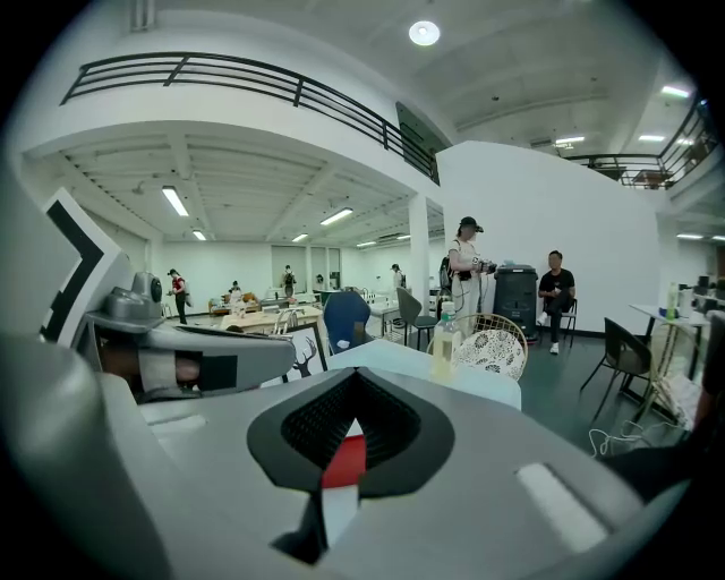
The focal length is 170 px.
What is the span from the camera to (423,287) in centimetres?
268.3

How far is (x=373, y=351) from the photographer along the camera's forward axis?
0.71m

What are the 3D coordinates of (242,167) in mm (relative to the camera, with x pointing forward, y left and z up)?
(1845, 1661, 1675)

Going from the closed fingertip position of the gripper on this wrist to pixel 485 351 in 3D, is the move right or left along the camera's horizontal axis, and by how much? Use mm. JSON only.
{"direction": "right", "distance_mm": 693}

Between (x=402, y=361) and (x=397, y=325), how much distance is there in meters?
2.87

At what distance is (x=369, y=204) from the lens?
3634mm

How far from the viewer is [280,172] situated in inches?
85.60

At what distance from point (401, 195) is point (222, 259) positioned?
17.123 ft

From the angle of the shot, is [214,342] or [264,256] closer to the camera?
[214,342]

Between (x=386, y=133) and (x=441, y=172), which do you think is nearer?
(x=386, y=133)

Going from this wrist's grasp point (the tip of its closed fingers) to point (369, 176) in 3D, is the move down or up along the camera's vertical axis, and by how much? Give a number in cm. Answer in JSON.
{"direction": "up", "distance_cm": 155.4}

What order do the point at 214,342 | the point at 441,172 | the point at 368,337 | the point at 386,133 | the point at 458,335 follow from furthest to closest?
the point at 441,172 → the point at 386,133 → the point at 368,337 → the point at 458,335 → the point at 214,342

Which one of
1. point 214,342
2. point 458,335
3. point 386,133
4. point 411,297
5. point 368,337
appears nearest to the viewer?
point 214,342

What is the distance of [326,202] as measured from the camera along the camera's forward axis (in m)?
3.39

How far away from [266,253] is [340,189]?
3408 millimetres

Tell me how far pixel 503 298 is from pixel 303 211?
4170 mm

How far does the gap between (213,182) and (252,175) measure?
0.72 metres

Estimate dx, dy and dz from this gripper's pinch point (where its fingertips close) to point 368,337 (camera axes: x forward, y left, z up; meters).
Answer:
(1.351, -0.076, -0.395)

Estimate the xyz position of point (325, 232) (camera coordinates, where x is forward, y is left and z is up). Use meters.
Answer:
(4.892, 1.040, 1.569)

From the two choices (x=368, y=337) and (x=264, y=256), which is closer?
(x=368, y=337)

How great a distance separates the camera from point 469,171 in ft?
8.11

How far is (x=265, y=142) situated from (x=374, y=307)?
2.31 metres

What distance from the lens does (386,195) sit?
322.5 cm

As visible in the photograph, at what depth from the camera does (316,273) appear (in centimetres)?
520.2

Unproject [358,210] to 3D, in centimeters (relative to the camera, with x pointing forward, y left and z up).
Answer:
(392.8, 5.6, 182.3)

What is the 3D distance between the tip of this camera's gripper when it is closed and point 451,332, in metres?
0.46

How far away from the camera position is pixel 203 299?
4.04 m
